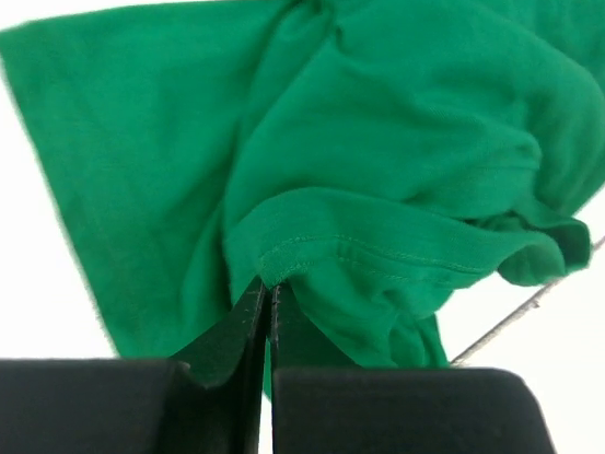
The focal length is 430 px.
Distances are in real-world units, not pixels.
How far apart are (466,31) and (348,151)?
0.225ft

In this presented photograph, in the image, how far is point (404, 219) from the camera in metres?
0.172

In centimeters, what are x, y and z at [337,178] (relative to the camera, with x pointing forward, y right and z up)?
(17.7, 1.4, 2.0)

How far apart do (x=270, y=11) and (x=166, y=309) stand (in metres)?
0.149

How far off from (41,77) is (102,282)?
0.095 metres

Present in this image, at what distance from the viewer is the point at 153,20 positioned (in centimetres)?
18.5

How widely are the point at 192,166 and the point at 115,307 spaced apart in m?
0.079

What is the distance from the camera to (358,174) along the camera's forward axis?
0.582ft

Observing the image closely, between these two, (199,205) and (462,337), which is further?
(462,337)

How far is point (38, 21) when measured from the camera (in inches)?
6.83

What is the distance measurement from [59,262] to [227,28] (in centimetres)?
13.4

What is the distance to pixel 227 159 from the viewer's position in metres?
0.202

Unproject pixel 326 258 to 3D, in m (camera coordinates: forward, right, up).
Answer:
(0.162, 0.009, -0.012)

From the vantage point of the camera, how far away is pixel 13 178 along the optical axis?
0.186 m

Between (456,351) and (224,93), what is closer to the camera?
(224,93)

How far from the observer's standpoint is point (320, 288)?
0.526 feet

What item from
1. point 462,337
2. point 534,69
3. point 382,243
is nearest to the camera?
point 382,243

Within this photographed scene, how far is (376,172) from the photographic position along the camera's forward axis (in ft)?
0.584

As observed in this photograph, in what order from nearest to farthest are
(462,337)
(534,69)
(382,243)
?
1. (382,243)
2. (534,69)
3. (462,337)

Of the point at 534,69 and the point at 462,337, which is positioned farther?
the point at 462,337

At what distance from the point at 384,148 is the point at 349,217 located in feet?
0.116

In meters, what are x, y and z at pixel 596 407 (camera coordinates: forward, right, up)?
(0.305, 0.211, -0.129)

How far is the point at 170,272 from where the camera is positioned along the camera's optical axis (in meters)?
0.205
